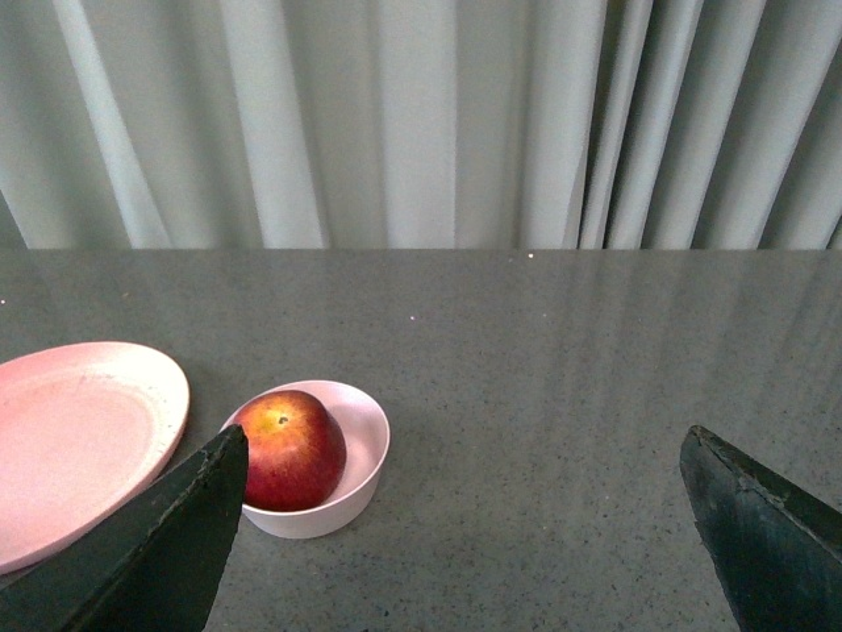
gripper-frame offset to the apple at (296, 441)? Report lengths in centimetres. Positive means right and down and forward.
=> -8.8, 16.2, 17.4
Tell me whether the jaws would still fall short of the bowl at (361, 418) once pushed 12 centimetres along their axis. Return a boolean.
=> True
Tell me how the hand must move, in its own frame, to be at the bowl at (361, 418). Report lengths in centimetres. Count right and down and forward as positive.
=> -5.5, 19.6, 23.7
